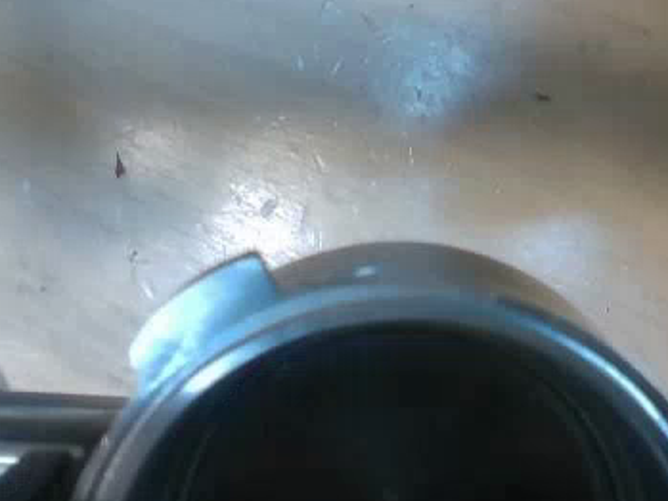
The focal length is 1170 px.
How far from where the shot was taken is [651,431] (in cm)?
10.2

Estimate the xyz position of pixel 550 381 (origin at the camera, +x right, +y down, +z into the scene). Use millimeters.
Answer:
(21, 13, 113)

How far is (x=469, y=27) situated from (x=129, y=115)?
0.084 metres

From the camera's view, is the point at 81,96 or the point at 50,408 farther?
the point at 81,96

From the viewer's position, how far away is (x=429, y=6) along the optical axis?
0.857ft

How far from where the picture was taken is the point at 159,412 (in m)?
0.097

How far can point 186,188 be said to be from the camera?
0.283m

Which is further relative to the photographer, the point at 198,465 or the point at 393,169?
the point at 393,169

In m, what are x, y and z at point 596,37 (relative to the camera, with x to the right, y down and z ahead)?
(0.058, -0.047, 0.255)

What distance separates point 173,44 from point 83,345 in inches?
3.13

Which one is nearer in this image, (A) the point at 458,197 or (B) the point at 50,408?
(B) the point at 50,408

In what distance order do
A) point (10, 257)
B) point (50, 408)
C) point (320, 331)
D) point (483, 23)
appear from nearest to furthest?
point (320, 331) → point (50, 408) → point (483, 23) → point (10, 257)

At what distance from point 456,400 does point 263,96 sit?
0.542 feet

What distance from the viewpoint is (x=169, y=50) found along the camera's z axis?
0.276 metres

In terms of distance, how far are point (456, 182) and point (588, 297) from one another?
41 mm

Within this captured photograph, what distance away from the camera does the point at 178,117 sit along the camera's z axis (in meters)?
0.279

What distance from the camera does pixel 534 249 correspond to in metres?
0.269

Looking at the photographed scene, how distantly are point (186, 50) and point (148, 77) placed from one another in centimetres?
1.2

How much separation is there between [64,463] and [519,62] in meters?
0.183

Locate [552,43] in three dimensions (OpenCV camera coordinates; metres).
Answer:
(0.048, -0.046, 0.258)

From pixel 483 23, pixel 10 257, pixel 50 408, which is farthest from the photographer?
pixel 10 257

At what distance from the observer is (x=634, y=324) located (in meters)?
0.268

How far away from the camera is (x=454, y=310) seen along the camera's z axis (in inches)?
4.16
